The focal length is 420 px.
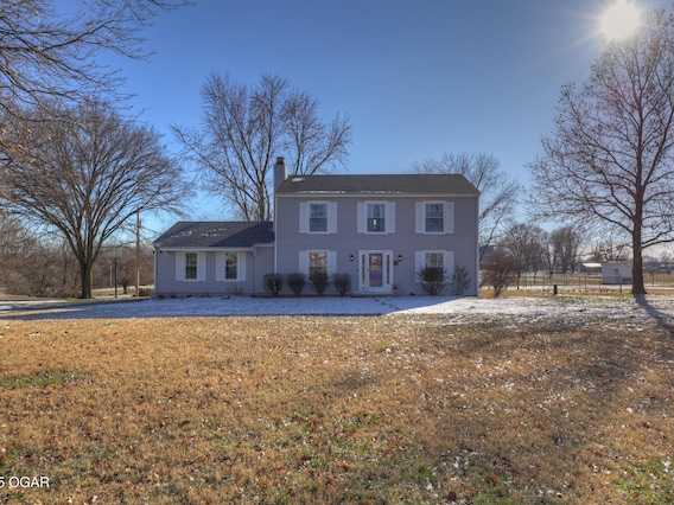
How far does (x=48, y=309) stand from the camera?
13851mm

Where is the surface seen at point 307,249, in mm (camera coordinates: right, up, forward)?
(-1269, 132, 18438)

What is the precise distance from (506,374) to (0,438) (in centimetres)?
553

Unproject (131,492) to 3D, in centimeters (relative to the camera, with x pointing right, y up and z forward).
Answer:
(-135, -158, 278)

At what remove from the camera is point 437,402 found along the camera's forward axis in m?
4.57

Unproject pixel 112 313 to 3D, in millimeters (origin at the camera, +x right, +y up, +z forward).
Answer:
(-6537, -1776, 12318)

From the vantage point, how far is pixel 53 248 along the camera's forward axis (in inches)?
1299

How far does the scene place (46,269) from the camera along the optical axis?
110 ft

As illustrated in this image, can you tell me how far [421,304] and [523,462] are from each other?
11.6m

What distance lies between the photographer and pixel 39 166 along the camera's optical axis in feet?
21.3

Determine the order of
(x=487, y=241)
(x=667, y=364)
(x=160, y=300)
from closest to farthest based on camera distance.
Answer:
(x=667, y=364), (x=160, y=300), (x=487, y=241)

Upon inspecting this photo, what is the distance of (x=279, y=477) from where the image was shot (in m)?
3.00

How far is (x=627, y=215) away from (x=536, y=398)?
63.0ft

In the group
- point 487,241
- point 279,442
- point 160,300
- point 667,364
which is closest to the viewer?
point 279,442

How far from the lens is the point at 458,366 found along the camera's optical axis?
19.6 feet

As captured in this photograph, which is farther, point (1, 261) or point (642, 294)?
point (1, 261)

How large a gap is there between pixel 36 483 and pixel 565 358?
6.68 meters

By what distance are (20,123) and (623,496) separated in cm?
758

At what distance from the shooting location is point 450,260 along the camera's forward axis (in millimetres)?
18351

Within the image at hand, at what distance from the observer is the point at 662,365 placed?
6.34 metres

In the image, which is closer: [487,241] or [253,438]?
[253,438]

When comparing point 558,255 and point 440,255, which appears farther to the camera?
point 558,255

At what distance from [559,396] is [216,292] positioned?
53.1ft
